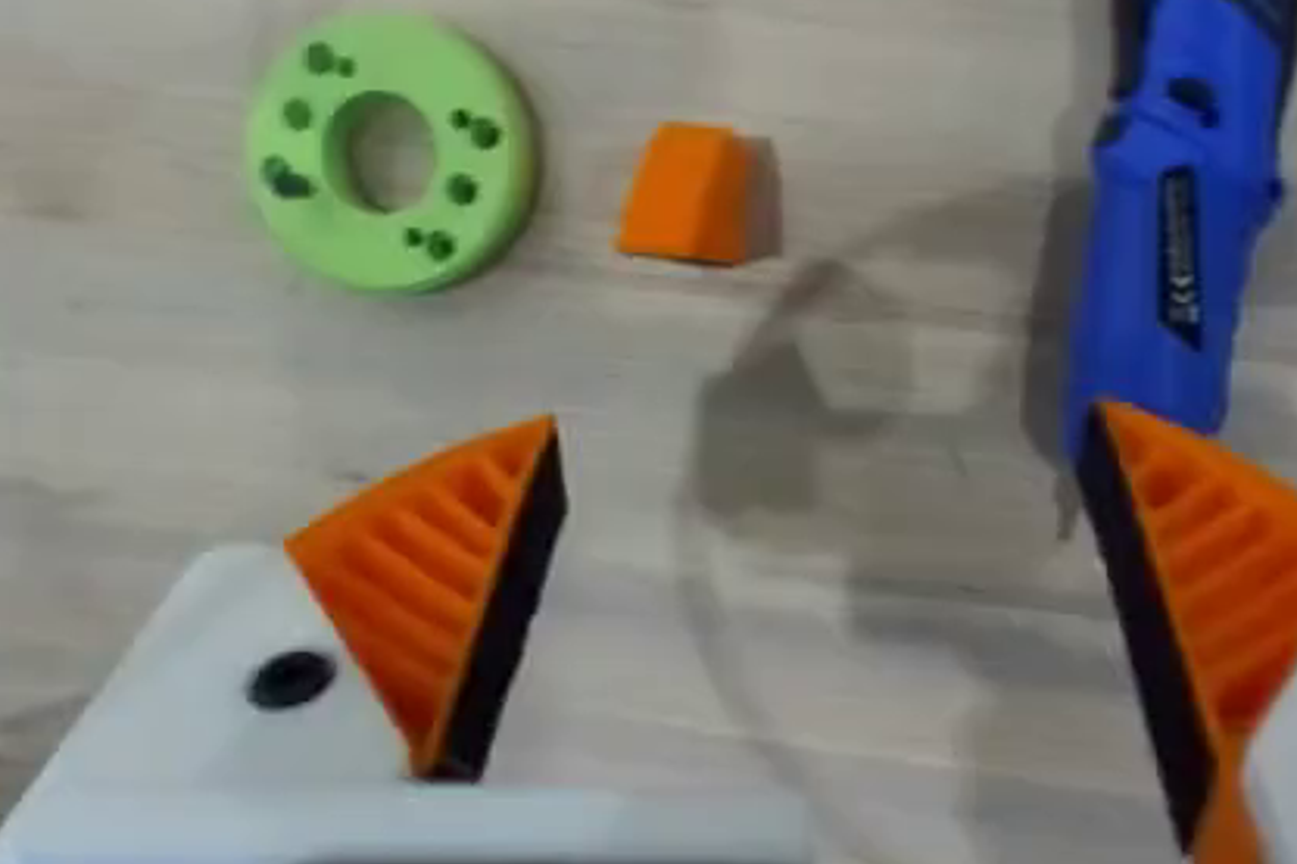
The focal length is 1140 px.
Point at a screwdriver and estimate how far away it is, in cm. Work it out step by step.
Location: (1195, 141)
Opposite edges: (1097, 134), (1277, 158)
Size in pixels = √((1277 - 1097)² + (158 - 134)²) = 182 px
Physical size ≈ 5.0 cm
Depth = focal length × physical size / size in pixels = 1140 × 5.0 / 182 = 31.3 cm
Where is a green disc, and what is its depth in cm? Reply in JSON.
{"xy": [385, 151], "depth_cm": 37.6}
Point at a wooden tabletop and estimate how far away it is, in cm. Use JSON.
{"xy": [38, 422], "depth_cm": 39.5}
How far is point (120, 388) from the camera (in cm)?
39.2
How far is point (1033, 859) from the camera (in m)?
0.38
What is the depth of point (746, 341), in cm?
37.4
